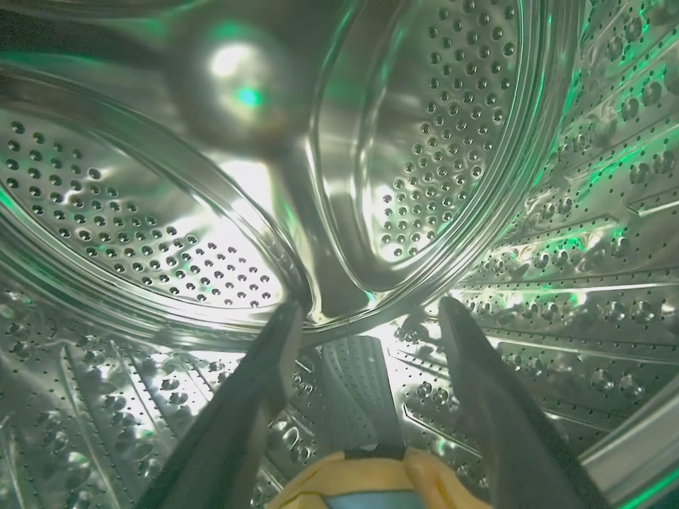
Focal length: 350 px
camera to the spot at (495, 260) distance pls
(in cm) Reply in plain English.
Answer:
The spot at (495, 260) is at a depth of 27.5 cm.
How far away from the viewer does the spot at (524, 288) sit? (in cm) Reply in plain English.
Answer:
Relative to the camera, the spot at (524, 288) sits at a depth of 23.9 cm.
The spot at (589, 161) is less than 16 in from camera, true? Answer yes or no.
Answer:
yes
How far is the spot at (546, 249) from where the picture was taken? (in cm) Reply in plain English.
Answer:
The spot at (546, 249) has a depth from the camera of 23.2 cm.
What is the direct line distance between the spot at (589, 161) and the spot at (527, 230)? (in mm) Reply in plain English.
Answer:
The spot at (527, 230) lies at a distance from the spot at (589, 161) of about 66 mm.
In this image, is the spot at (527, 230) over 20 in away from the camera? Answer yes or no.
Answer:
no
